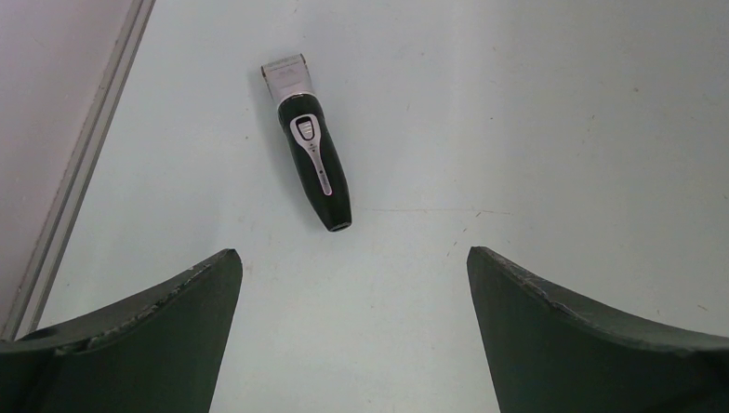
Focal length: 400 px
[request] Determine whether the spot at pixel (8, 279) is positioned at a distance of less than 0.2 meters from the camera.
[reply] no
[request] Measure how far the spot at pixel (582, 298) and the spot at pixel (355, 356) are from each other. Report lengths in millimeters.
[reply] It comes to 249 millimeters.
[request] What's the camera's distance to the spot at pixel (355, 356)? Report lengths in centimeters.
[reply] Maybe 31.7 centimeters.
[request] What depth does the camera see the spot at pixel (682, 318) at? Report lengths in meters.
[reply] The spot at pixel (682, 318) sits about 0.325 meters away.
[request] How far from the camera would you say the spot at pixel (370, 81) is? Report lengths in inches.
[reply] Roughly 16.0 inches from the viewpoint.
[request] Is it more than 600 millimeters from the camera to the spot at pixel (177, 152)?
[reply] no
